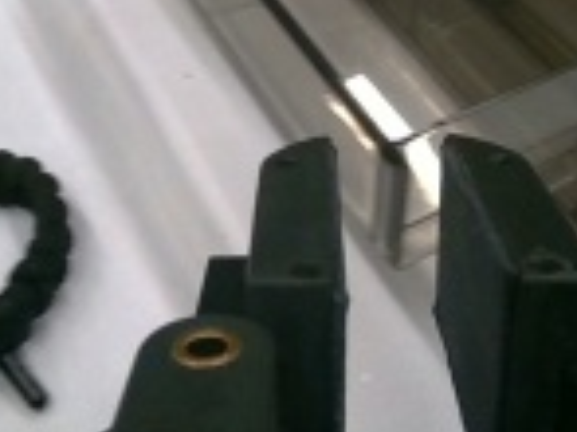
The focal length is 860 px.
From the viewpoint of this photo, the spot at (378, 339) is 18.6cm away.
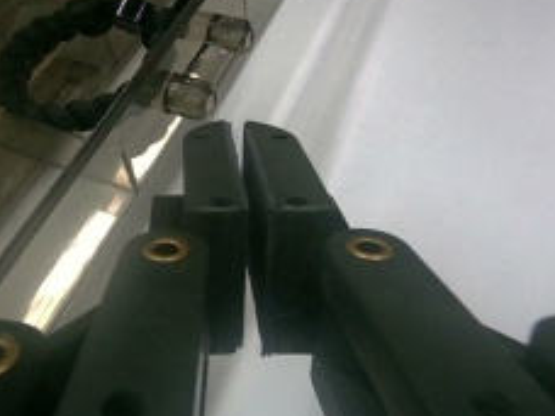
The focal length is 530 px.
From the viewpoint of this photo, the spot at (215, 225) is 8.1cm away.
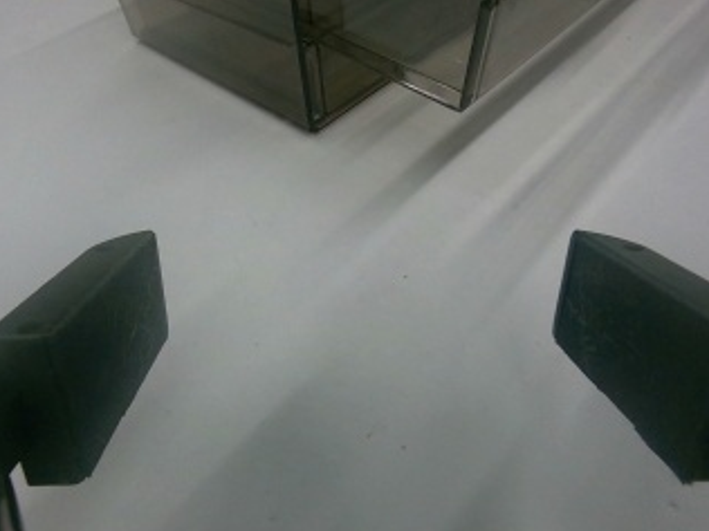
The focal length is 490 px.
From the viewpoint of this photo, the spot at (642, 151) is 17.4cm away.
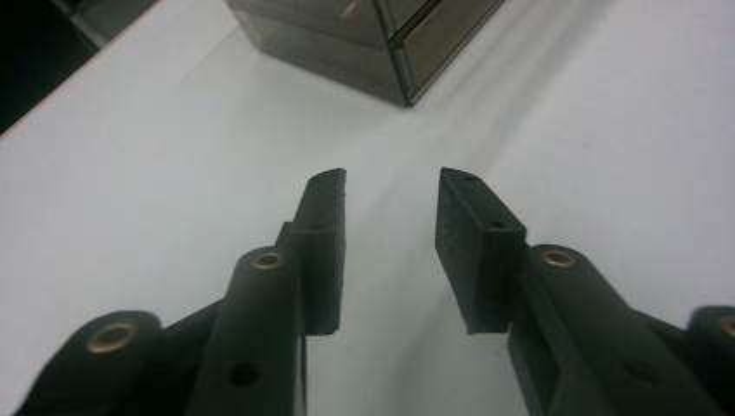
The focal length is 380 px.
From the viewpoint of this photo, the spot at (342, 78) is 20.4cm away.
